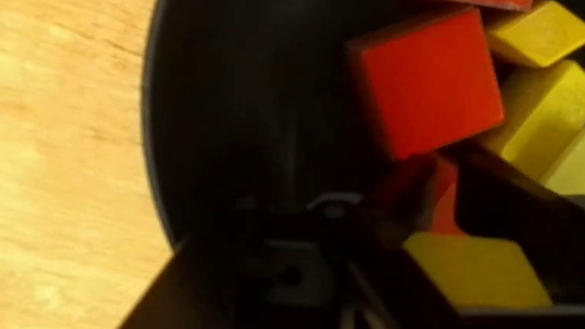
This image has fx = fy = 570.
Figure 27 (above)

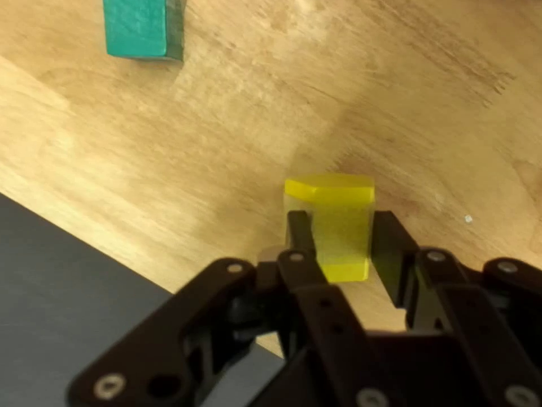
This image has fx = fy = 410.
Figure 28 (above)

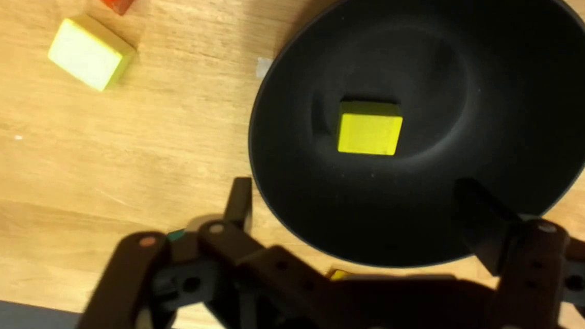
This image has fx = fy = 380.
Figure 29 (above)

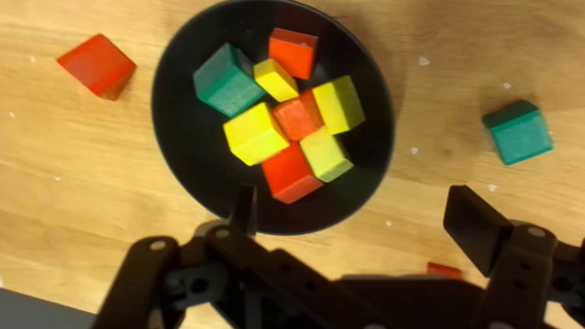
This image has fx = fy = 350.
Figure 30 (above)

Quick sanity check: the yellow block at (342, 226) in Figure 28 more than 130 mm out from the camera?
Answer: Yes
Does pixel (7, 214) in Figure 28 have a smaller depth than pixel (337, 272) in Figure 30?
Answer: Yes
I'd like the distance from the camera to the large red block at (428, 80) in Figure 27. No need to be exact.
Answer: 156 mm
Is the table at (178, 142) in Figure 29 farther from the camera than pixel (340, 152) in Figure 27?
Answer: Yes
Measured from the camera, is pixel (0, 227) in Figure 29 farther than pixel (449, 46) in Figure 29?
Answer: Yes
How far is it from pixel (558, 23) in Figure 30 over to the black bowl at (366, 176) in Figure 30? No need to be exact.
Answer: 164 mm
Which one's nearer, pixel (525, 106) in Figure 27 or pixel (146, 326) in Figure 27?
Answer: Pixel (146, 326) in Figure 27
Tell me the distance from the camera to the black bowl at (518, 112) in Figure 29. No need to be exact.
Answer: 217 mm
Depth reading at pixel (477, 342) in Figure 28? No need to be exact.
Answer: 83 mm
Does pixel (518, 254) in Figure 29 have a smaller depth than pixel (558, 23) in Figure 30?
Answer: Yes
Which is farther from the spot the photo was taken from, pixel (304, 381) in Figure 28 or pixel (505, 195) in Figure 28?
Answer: Pixel (505, 195) in Figure 28
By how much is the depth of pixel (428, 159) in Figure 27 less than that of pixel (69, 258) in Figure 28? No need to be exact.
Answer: 111 mm
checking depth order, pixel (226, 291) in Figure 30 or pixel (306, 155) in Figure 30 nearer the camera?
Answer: Pixel (226, 291) in Figure 30
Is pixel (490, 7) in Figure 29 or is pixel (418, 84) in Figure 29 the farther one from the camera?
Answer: Pixel (418, 84) in Figure 29
